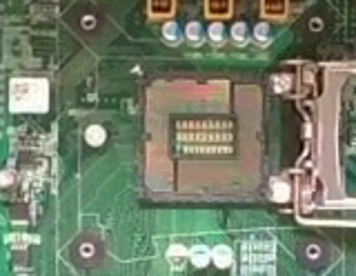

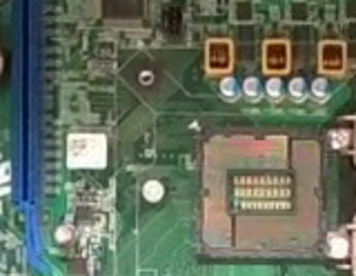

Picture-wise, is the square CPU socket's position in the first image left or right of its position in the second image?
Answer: Left
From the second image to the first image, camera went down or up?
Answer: Down
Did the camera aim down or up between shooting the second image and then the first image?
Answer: Down
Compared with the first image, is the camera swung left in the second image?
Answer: Yes
